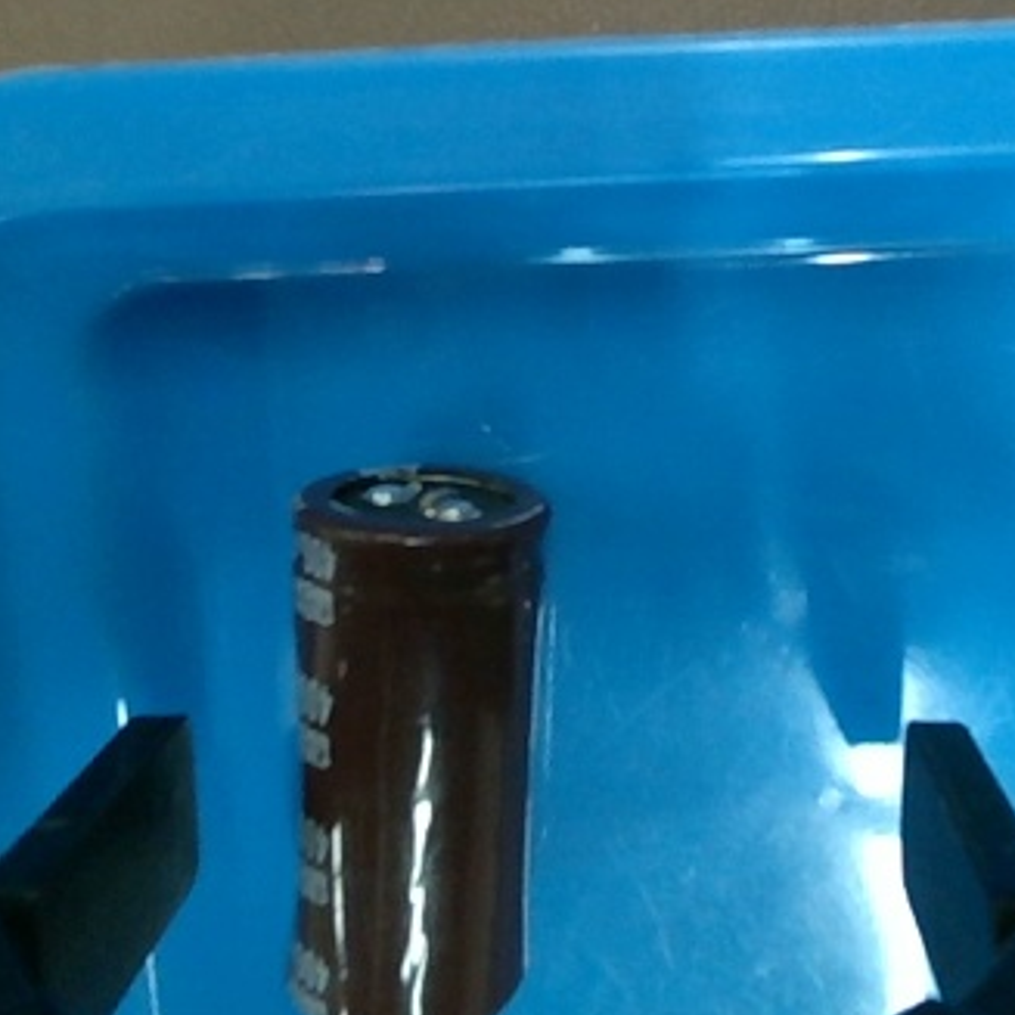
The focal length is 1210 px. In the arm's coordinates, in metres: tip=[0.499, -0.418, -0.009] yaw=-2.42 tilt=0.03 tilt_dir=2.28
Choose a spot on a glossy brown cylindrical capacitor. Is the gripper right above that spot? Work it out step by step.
Glossy brown cylindrical capacitor: pixel (417, 554)
Spot straight below the gripper: (549, 787)
Gap right in the image ≈ -0.011 m
Gap up in the image ≈ 0.042 m
Image right, in the arm's axes = (cos(yaw), sin(yaw)) = (cos(-2.42), sin(-2.42)) = (-0.751, -0.661)
Image up, in the arm's axes = (-sin(yaw), cos(yaw)) = (0.661, -0.751)
Move = gap right · image right + gap up · image up = -0.011 · (-0.751, -0.661) + 0.042 · (0.661, -0.751) = (0.036, -0.024) m
Target = tip + move = (0.499, -0.418) + (0.036, -0.024) = (0.535, -0.442) m
Length of the move = √(0.036² + (-0.024)²) = 0.043 m
Lined up (within 0.02 m)? 0.043 ≥ 0.02, so no
